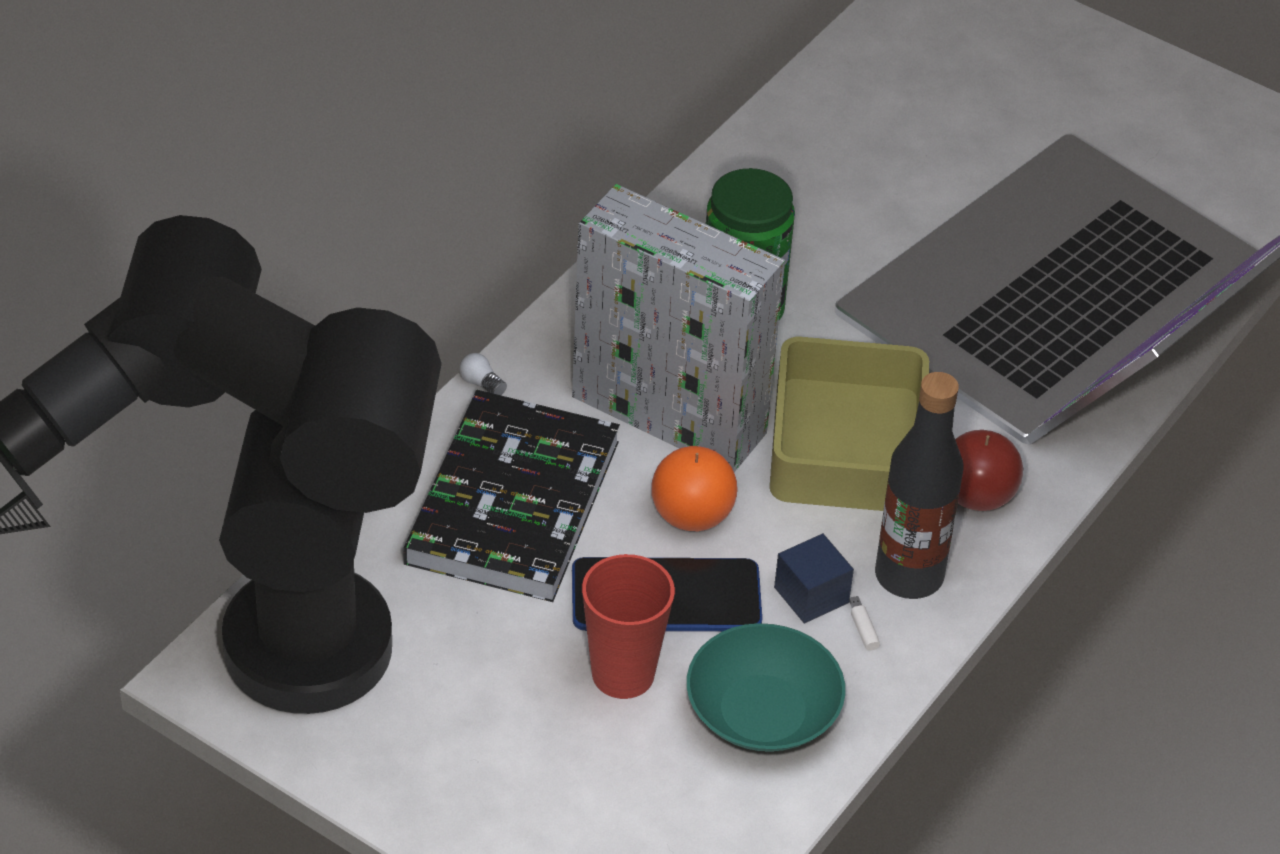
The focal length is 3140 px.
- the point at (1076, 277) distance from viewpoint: 2.93 m
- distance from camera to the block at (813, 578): 2.62 m
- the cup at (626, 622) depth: 2.50 m
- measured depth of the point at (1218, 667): 3.58 m
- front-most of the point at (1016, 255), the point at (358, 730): the point at (358, 730)
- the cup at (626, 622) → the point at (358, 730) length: 0.24 m
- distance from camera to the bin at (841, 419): 2.80 m
